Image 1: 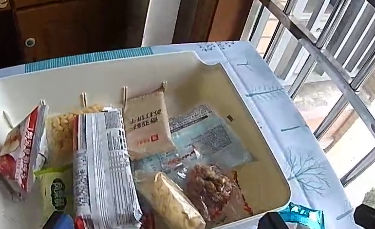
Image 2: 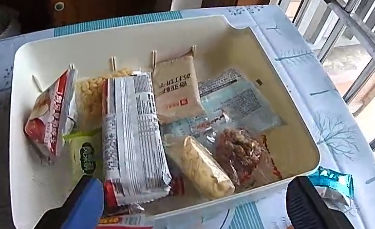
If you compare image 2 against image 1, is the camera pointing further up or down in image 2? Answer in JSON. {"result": "down"}
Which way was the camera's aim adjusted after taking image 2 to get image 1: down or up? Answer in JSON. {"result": "up"}
